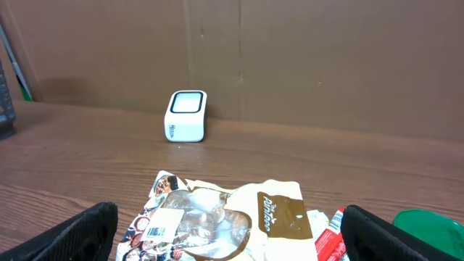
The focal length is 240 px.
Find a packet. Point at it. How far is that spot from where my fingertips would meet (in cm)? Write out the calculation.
Where the fingertips would meet: at (229, 215), depth: about 9.5 cm
Packet: at (201, 222), depth: about 29.3 cm
Forward = object depth - fingertip depth = 29.3 - 9.5 = 19.8 cm
Right of the fingertips: about -3.5 cm
Down from the fingertips: about 8.1 cm
Total distance = sqrt(forward^2 + right^2 + down^2) = sqrt(19.8^2 + (-3.5)^2 + 8.1^2) = 21.7 cm
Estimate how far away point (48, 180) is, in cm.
42.2
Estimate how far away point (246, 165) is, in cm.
45.5
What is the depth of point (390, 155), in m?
0.474
